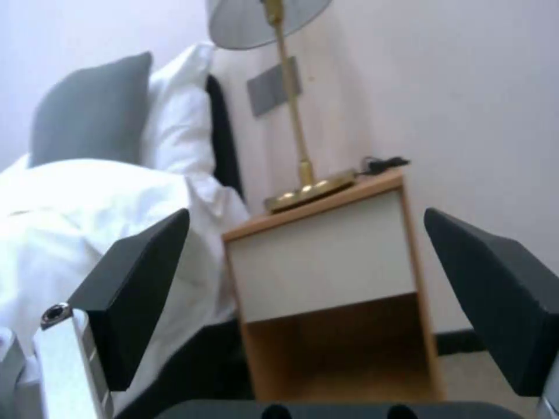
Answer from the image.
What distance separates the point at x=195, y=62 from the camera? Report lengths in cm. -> 87.3
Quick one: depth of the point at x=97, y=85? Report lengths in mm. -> 695
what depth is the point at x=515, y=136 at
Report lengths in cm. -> 70.7
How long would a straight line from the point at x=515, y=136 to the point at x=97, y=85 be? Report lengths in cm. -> 104.2
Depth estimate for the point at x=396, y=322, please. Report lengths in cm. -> 84.0
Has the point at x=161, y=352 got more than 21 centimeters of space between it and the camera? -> Yes.
